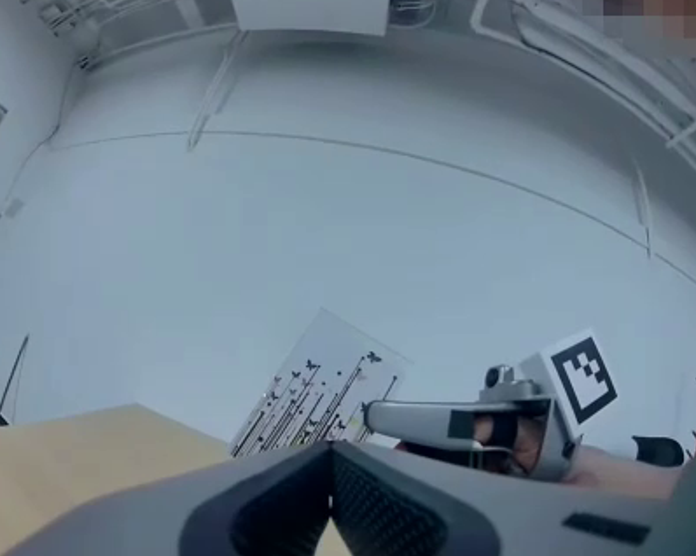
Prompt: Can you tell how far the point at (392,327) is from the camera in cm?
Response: 94.4

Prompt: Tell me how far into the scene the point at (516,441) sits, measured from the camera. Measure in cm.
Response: 15.0

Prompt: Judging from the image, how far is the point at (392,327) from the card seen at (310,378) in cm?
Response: 78.0

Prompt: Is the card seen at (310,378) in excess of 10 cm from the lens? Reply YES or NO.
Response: YES.

